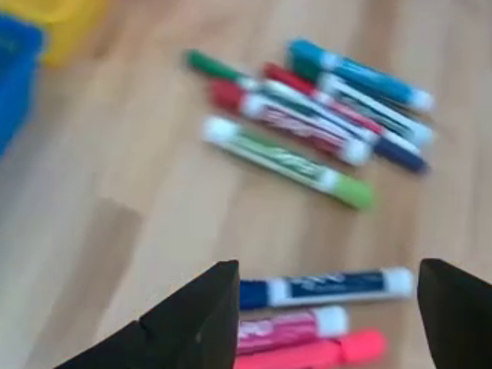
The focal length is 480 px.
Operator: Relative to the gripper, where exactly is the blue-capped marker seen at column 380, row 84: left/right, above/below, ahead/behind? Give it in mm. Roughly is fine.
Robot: right: 61, up: 12, forward: 291
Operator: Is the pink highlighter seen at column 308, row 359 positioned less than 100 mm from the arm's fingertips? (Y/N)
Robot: N
